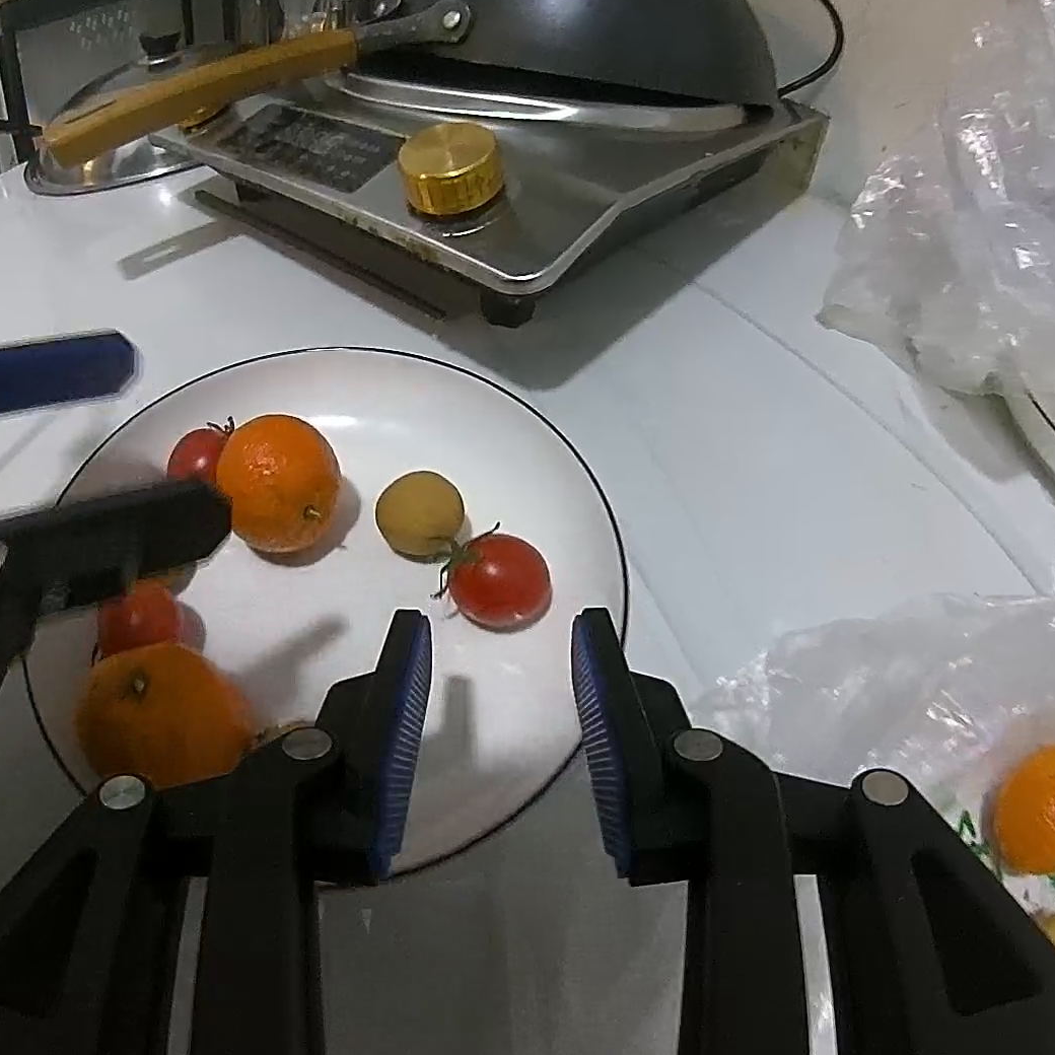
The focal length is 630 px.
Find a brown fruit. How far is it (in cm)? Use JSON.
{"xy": [156, 712], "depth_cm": 11.2}
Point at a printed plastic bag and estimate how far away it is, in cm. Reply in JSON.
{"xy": [827, 717], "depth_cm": 13.1}
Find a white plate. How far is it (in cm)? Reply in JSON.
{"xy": [286, 630], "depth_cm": 17.2}
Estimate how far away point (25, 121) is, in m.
0.57
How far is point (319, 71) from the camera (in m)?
0.29
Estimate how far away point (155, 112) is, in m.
0.24
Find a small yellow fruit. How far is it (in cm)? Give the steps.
Pixel: (421, 506)
Edges: (375, 514), (464, 514)
Span in pixels = 464 − 375 = 89 px
Actual span ≈ 2.6 cm
Distance = focal length × actual span / span in pixels = 630 × 2.6 / 89 = 18.4 cm
